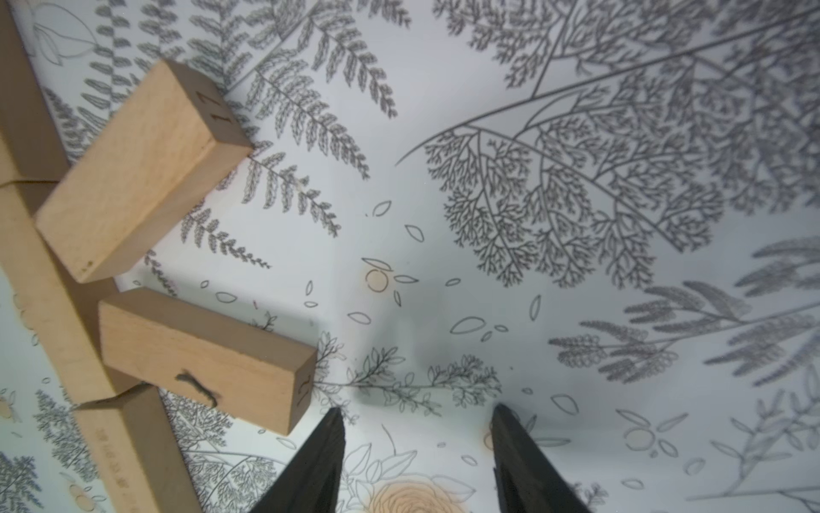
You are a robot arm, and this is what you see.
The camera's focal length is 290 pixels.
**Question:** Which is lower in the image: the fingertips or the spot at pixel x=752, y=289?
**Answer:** The fingertips

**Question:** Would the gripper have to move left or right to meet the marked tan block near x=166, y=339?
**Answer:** Left

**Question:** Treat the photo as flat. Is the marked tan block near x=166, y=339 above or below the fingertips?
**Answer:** Above

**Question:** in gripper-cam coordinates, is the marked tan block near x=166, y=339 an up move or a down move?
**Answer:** Up

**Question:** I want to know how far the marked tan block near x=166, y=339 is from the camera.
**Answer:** 0.10 metres

